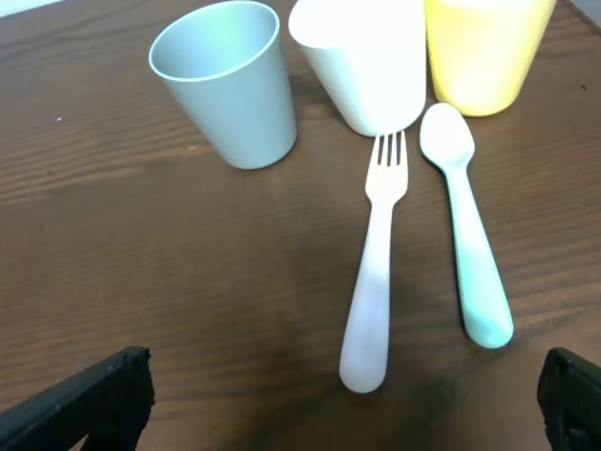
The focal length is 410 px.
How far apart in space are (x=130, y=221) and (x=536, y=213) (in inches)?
10.05

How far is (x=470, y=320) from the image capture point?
18.5cm

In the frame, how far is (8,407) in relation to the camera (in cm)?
22.6

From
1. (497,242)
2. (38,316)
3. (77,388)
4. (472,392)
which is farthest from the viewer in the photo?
(38,316)

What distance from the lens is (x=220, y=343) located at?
0.218 m

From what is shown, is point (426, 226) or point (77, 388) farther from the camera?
point (426, 226)

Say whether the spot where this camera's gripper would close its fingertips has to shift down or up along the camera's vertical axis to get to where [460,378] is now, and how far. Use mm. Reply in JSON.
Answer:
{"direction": "down", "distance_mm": 36}

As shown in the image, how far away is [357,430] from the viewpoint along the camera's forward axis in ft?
0.583

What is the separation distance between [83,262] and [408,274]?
0.206 metres

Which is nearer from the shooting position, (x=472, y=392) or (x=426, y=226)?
(x=472, y=392)

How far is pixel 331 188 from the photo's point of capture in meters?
0.261

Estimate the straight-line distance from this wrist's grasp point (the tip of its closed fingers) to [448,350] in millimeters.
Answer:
114

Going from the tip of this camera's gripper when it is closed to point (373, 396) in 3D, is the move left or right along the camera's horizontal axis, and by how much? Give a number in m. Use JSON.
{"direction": "right", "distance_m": 0.026}

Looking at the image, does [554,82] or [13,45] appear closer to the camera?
[554,82]

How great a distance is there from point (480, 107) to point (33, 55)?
0.467 metres

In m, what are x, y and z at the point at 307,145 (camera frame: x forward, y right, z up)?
(0.288, 0.006, 0.056)

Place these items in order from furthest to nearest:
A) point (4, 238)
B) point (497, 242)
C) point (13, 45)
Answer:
point (13, 45), point (4, 238), point (497, 242)

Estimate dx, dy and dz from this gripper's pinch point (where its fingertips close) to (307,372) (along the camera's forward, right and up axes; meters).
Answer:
(0.103, -0.005, -0.038)

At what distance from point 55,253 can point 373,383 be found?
0.226 meters

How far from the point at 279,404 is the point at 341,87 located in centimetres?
17.5

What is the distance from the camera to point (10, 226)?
310 mm

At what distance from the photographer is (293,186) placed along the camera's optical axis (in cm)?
26.9

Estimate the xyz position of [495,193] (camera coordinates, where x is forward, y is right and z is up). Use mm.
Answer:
(230, 115, 19)

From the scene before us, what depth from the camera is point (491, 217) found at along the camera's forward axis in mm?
222

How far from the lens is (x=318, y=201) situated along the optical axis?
0.258 m

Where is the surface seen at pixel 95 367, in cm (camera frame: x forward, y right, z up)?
(8.4, -4.0, -2.8)

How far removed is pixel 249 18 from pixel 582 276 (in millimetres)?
241
